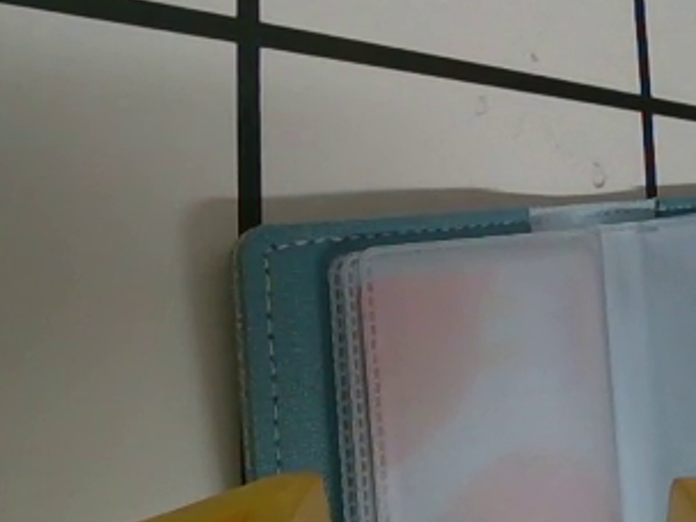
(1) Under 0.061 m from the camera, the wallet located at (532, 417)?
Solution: no
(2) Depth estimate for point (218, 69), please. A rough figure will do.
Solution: The image puts point (218, 69) at a depth of 0.14 m.
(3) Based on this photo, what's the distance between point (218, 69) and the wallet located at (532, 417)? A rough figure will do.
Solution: The straight-line distance between point (218, 69) and the wallet located at (532, 417) is 0.08 m.
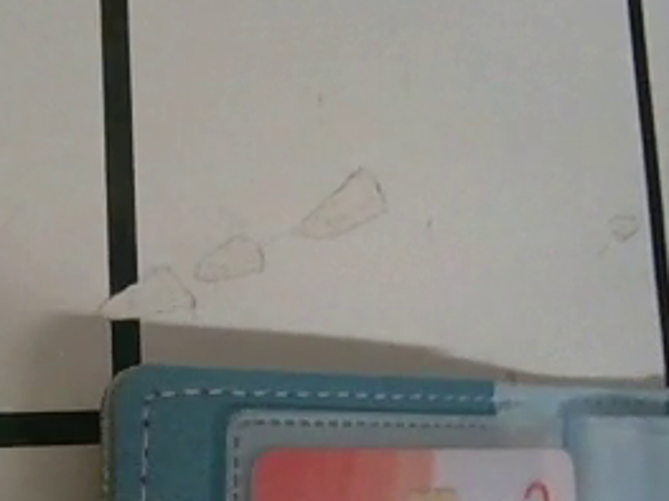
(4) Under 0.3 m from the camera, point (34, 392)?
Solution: yes
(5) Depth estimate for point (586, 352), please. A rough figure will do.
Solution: The image puts point (586, 352) at a depth of 0.17 m.
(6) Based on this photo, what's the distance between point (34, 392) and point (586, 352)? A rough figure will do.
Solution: The straight-line distance between point (34, 392) and point (586, 352) is 0.09 m.
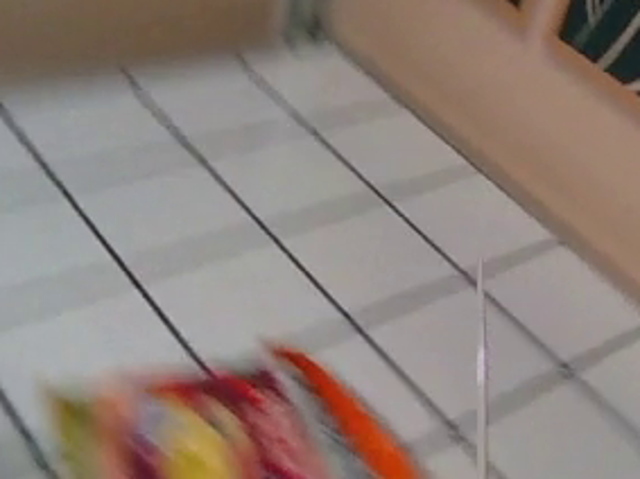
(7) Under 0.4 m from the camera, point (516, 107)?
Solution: no
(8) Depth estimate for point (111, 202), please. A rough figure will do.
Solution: The image puts point (111, 202) at a depth of 0.62 m.
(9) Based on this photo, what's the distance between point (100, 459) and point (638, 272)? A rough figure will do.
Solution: The straight-line distance between point (100, 459) and point (638, 272) is 0.42 m.
